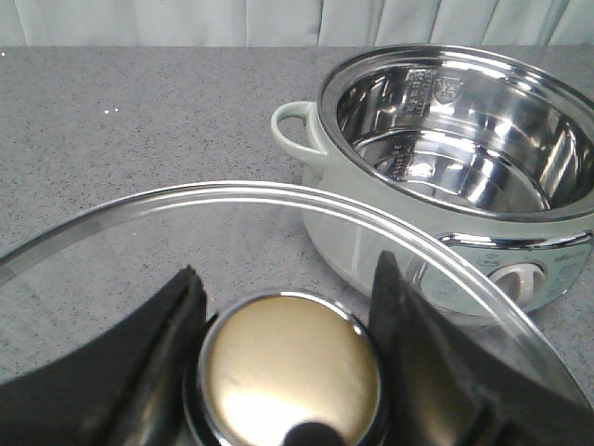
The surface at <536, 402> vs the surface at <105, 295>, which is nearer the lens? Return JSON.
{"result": "surface at <536, 402>"}
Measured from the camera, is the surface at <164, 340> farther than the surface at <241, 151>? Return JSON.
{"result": false}
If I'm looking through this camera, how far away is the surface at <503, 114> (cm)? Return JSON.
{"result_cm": 43.5}
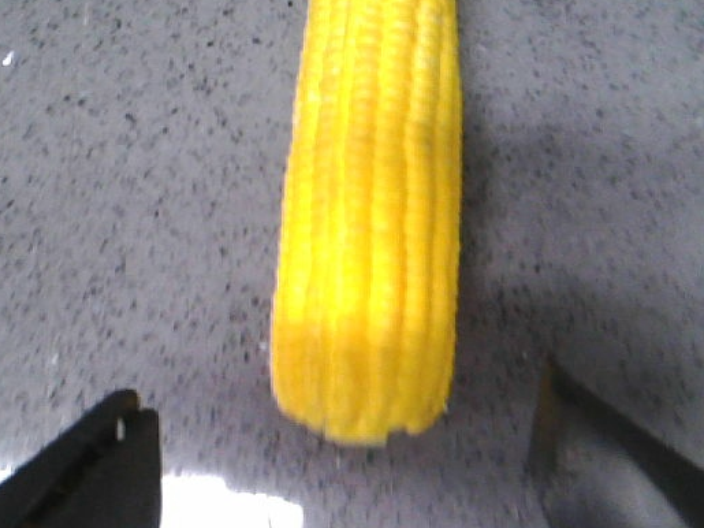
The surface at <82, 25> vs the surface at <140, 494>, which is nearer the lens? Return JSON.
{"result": "surface at <140, 494>"}
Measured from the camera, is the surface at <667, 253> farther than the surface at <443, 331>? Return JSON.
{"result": true}
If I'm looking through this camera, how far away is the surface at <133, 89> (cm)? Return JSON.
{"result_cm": 22.3}
